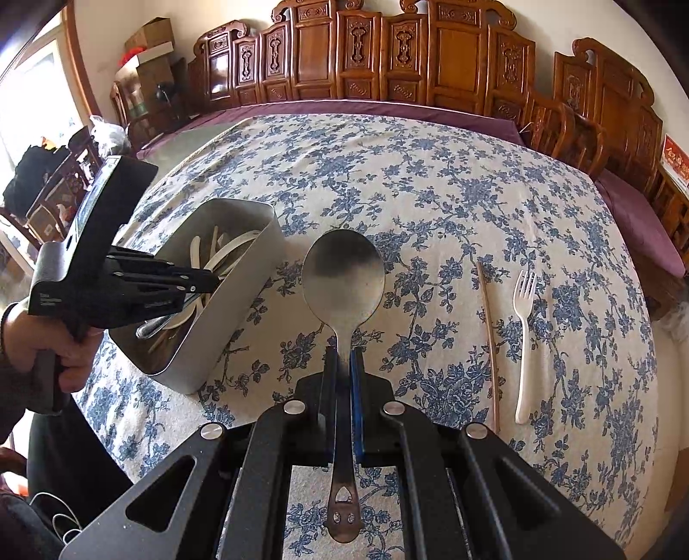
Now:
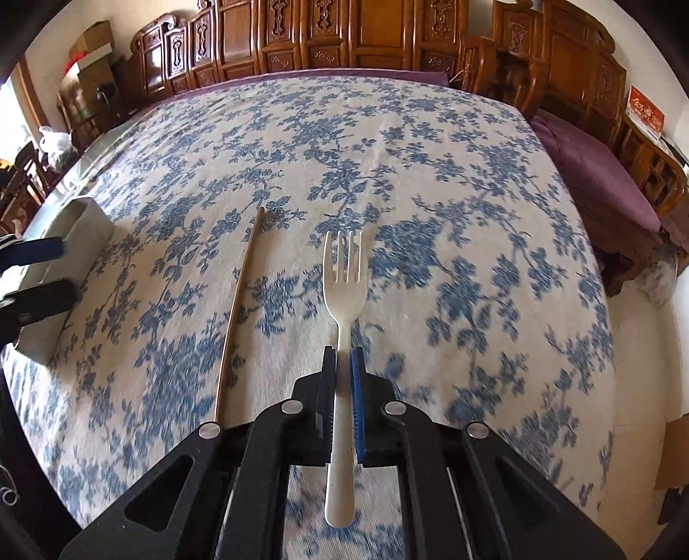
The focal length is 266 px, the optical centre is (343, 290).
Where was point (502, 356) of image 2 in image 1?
[612, 369]
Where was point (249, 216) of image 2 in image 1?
[468, 267]
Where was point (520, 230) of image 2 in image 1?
[612, 292]
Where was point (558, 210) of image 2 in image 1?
[628, 276]
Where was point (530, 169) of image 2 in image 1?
[610, 242]
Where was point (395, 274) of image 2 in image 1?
[567, 321]
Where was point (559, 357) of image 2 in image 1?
[633, 371]
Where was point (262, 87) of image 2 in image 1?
[383, 122]
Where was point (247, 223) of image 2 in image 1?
[470, 273]
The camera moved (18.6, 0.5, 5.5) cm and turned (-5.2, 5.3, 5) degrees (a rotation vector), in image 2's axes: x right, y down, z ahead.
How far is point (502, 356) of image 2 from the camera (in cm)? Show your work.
In image 1: (612, 369)
Lens distortion: too large to triangulate
Depth by eye ≈ 14.1 cm
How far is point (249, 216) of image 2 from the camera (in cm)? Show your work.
In image 1: (468, 267)
Lens distortion: too large to triangulate
Depth by eye ≈ 21.2 cm
